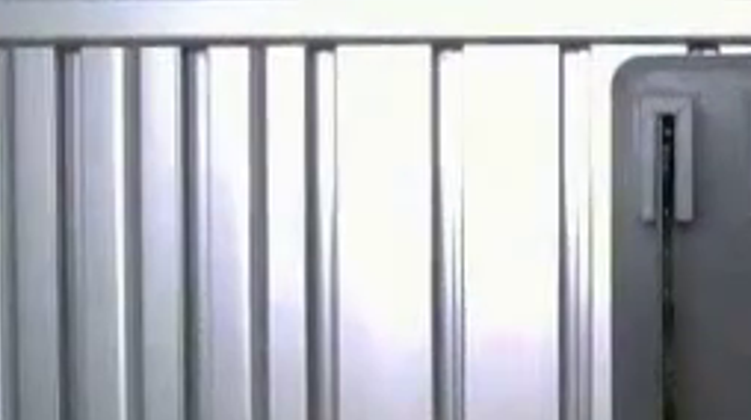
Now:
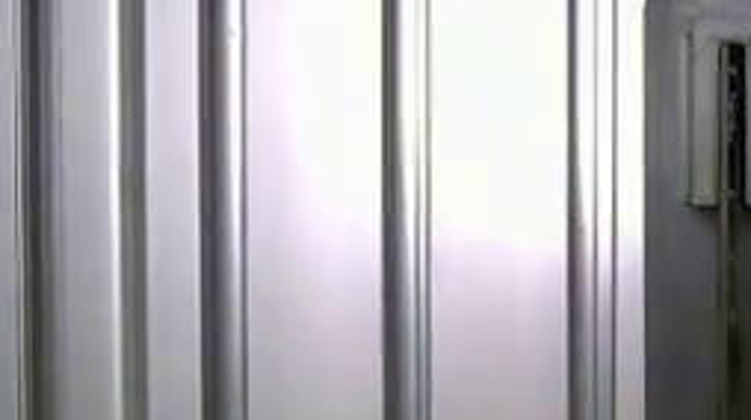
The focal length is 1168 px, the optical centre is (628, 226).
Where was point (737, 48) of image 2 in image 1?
[669, 117]
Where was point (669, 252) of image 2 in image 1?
[627, 254]
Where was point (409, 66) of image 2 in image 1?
[448, 123]
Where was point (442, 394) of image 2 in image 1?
[471, 348]
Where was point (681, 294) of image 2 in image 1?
[634, 279]
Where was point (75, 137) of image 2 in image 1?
[217, 172]
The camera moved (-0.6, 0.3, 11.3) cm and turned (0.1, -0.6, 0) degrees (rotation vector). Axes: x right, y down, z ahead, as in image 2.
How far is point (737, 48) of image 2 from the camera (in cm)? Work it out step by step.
Same point in image 1: (669, 117)
Lens distortion: small
With the camera's turn undone = (669, 117) rotated by (-0.1, 0.6, 0) degrees = (681, 119)
Parallax in y = 119 - 48 = 71 px
Pixels from centre = 119 - 226 = -107 px
Depth = (focal length × move down - pixels from centre × move ahead) / parallax = (1168 × 0.3 - (-107) × 11.3) / 71 = (350.4 - (-1209.1)) / 71 = 1559.5 / 71 = 22.0 cm
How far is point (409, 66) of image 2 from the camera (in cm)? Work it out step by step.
Same point in image 1: (448, 123)
Lens distortion: small
With the camera's turn undone = (448, 123) rotated by (-0.1, 0.6, 0) degrees = (461, 125)
Parallax in y = 125 - 66 = 59 px
Pixels from centre = 125 - 226 = -101 px
Depth = (focal length × move down - pixels from centre × move ahead) / parallax = (1168 × 0.3 - (-101) × 11.3) / 59 = (350.4 - (-1141.3)) / 59 = 1491.7 / 59 = 25.3 cm
